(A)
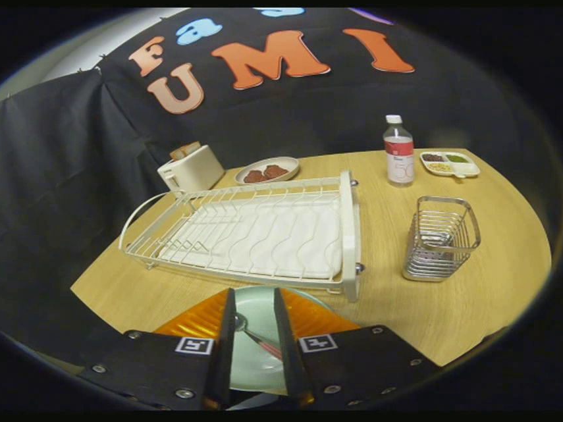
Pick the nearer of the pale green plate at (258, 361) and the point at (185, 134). the pale green plate at (258, 361)
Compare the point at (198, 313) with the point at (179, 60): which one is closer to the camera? the point at (198, 313)
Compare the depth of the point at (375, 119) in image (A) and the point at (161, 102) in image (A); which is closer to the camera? the point at (375, 119) in image (A)
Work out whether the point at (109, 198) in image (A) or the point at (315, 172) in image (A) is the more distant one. the point at (109, 198) in image (A)
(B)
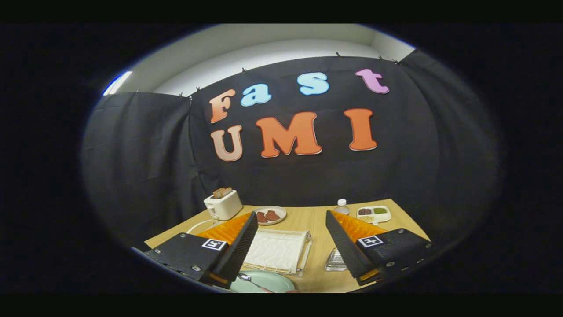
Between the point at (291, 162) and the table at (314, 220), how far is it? 38.9 cm
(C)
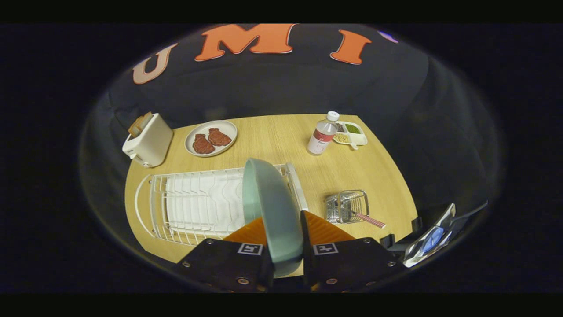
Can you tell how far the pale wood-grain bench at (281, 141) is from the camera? 48.4 cm
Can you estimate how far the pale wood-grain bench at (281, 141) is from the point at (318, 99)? 29.7 cm
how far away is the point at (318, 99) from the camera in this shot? 57.1 cm
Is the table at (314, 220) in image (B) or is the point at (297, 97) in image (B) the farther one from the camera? the point at (297, 97) in image (B)
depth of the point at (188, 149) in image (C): 39.7 cm
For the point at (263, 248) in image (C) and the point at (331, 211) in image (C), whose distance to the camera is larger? the point at (331, 211) in image (C)
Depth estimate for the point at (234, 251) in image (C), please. 6.6 cm
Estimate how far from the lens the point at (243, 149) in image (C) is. 44.7 cm
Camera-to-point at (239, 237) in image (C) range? 8.9 cm
